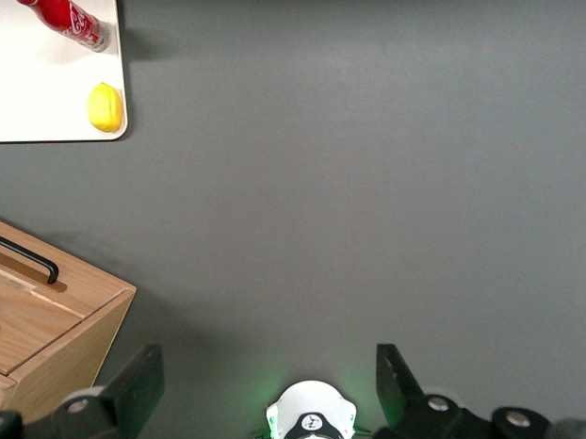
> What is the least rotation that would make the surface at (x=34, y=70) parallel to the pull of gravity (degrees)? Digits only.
89
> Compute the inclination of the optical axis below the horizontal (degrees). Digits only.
80
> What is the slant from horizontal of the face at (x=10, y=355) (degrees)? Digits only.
87
